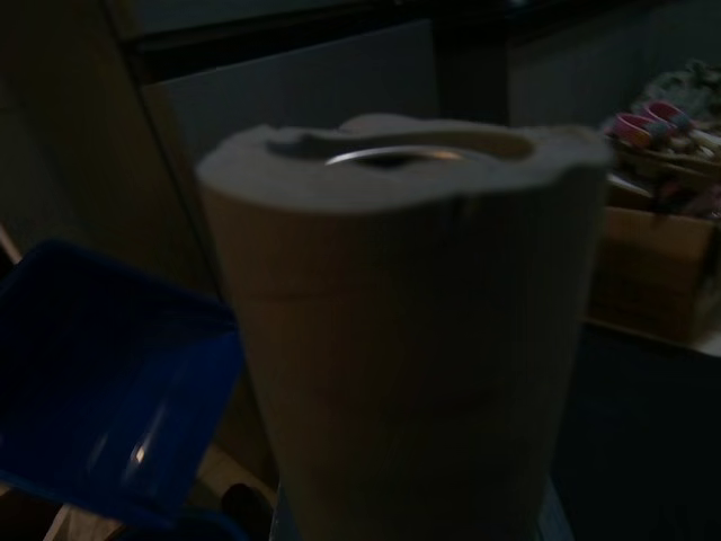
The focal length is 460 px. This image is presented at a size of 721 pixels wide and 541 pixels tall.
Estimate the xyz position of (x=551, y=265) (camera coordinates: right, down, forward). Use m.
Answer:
(0.031, 0.000, 0.074)

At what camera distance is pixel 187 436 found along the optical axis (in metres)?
0.608

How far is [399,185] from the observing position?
0.211 ft

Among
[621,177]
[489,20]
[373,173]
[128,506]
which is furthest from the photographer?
[621,177]

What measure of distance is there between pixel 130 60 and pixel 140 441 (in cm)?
46.0

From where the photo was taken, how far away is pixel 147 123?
1.701 ft

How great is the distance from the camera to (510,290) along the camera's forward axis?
3.10 inches

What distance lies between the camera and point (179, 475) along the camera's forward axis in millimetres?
592

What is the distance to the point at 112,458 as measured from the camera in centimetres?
57.6

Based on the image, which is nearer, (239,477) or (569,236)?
(569,236)

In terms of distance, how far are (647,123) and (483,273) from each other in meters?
1.243

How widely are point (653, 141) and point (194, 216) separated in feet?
3.427

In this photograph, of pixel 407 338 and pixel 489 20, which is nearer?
pixel 407 338

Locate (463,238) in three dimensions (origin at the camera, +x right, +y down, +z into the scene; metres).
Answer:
(0.015, -0.004, 0.068)

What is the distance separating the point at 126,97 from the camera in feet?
1.700

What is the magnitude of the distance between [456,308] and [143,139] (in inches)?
22.34

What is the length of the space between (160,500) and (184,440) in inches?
2.91

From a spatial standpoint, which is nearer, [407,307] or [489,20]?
[407,307]

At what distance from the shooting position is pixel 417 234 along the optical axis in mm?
66

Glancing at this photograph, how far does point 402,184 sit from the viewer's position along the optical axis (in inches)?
2.53

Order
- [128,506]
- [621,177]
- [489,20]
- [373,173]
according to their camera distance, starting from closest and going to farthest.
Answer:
[373,173], [128,506], [489,20], [621,177]

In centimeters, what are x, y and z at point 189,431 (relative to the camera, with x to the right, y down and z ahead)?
(-22.6, 21.8, 61.0)

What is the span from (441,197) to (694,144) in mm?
1288
